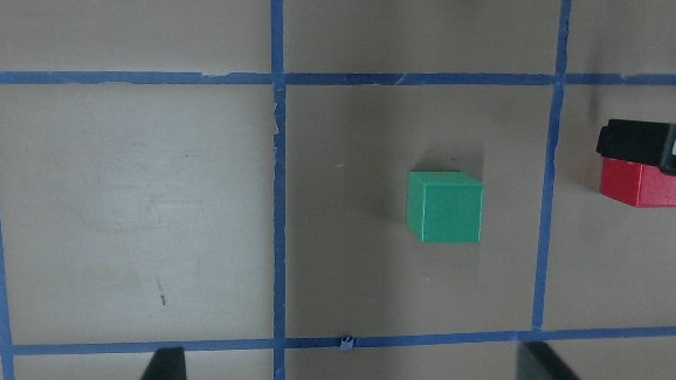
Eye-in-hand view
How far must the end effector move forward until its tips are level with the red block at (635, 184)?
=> 28.1 centimetres
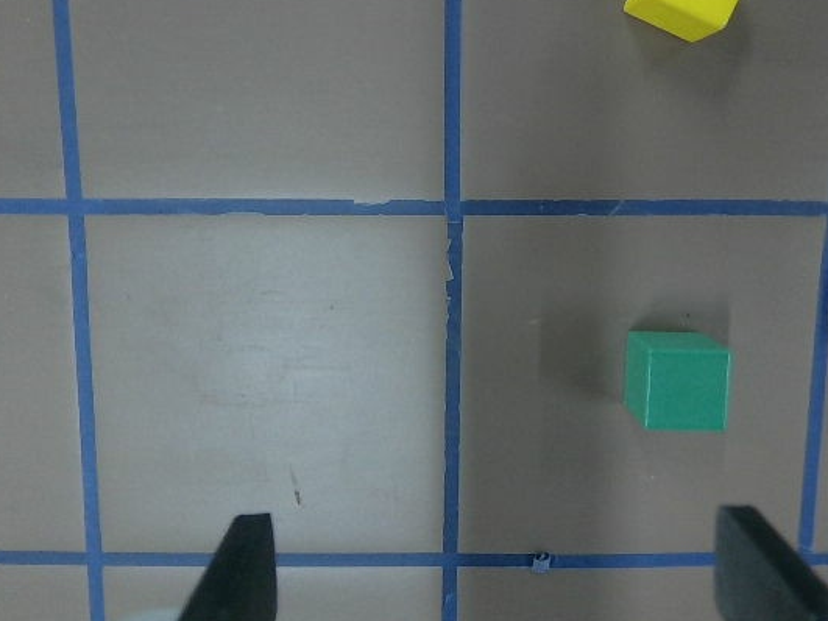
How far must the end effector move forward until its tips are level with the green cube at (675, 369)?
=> 27.1 centimetres
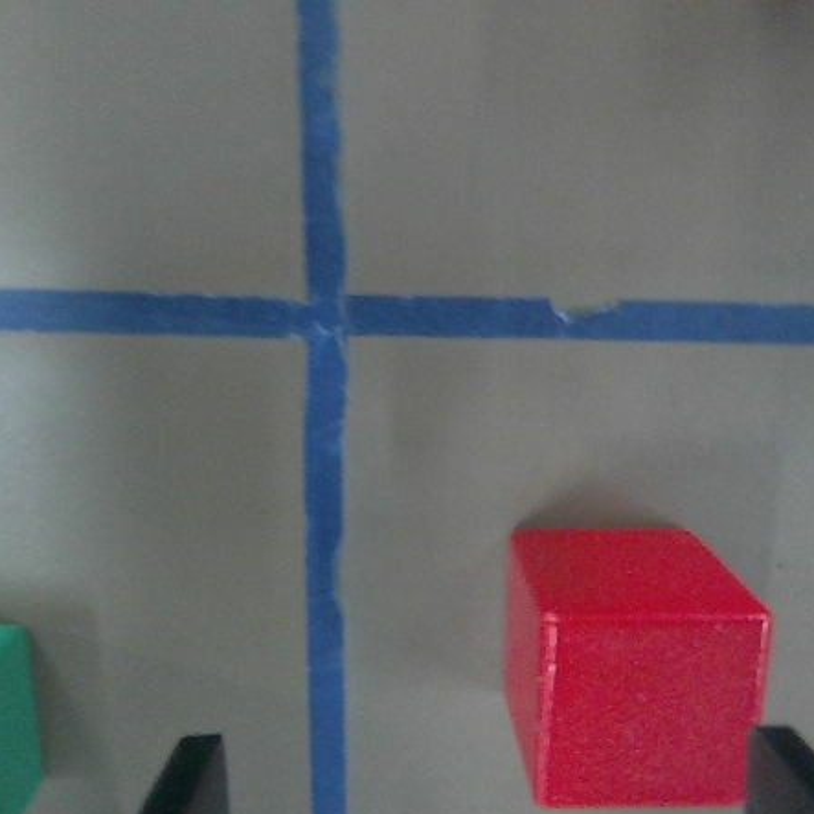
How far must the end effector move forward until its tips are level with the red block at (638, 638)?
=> 2.0 centimetres
